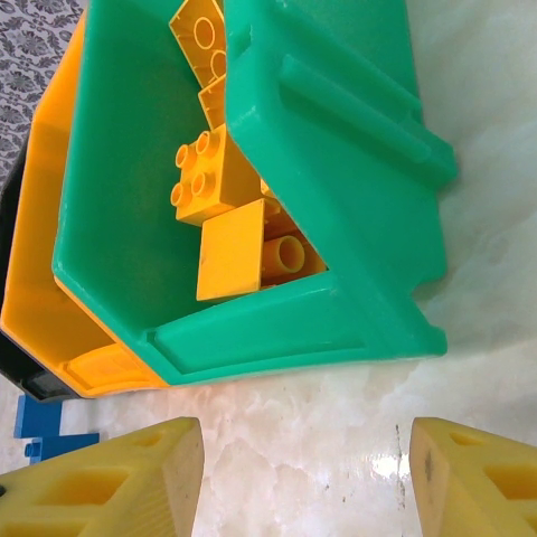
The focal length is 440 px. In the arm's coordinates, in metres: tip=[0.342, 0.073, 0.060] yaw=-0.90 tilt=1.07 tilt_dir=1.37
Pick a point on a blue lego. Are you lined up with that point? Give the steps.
Blue lego: pixel (44, 448)
Spot straight below the gripper: (440, 428)
Error right in the picture ≈ -0.288 m
Error up in the picture ≈ -0.024 m
Picture right, in the arm's axes = (cos(yaw), sin(yaw)) = (cos(-0.90), sin(-0.90)) = (0.622, -0.783)
Picture up, in the arm's axes = (-sin(yaw), cos(yaw)) = (0.783, 0.622)
Move = error right × picture right + error up × picture up = -0.288 × (0.622, -0.783) + (-0.024) × (0.783, 0.622) = (-0.198, 0.211) m
Goal = tip + move = (0.342, 0.073) + (-0.198, 0.211) = (0.144, 0.284) m
Length of the move = √((-0.198)² + 0.211²) = 0.289 m
Lined up (within 0.02 m)? 0.289 ≥ 0.02, so no
